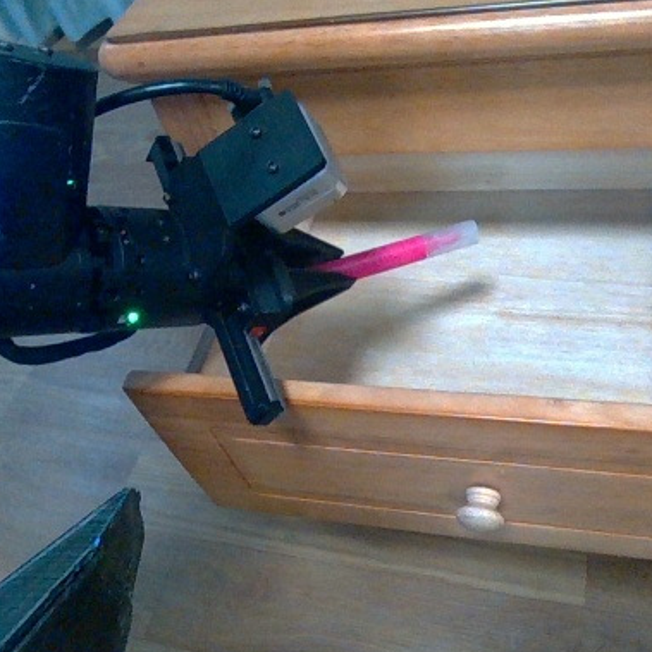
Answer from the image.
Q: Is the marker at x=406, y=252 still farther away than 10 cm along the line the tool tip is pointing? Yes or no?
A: Yes.
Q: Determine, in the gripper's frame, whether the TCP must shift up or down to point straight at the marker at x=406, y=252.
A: Down.
